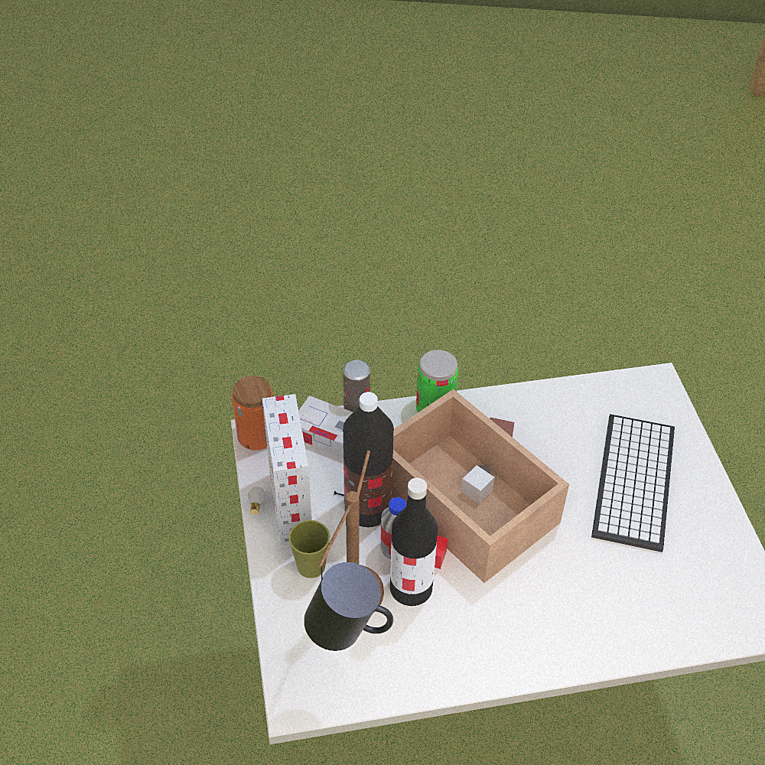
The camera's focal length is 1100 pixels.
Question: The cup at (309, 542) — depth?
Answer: roughly 1.97 meters

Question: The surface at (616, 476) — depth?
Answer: roughly 2.11 meters

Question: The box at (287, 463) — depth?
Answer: roughly 1.85 meters

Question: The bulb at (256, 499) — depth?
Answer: roughly 2.04 meters

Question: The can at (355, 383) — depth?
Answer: roughly 2.12 meters

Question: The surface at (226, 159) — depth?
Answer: roughly 4.08 meters

